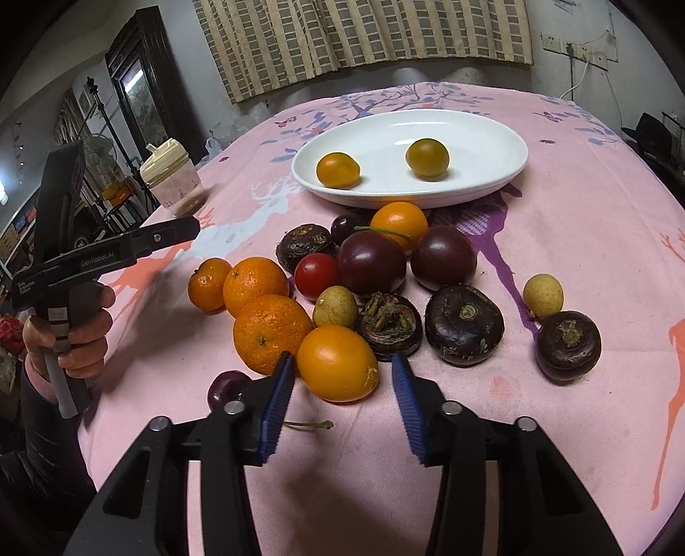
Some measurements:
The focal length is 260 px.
Operator: Of the spot at column 424, row 121 and the spot at column 128, row 214, which is a longer way from the camera?
(A) the spot at column 128, row 214
(B) the spot at column 424, row 121
Robot: (A)
Operator: Which object, the spot at column 279, row 473 or the spot at column 198, row 416, has more distance to the camera?
(A) the spot at column 279, row 473
(B) the spot at column 198, row 416
Robot: (B)
Operator: From this vantage point, how far off is the spot at column 391, row 348?
(A) 48 cm
(B) 12 cm
(C) 24 cm
Robot: (B)
Operator: Report the depth value at the spot at column 145, row 348.
(A) 11 cm
(B) 7 cm
(C) 19 cm
Robot: (C)
Operator: How far from the spot at column 453, row 143 is the spot at column 128, row 214?
(A) 3333 cm
(B) 698 cm
(C) 1525 cm
(D) 319 cm
Robot: (D)
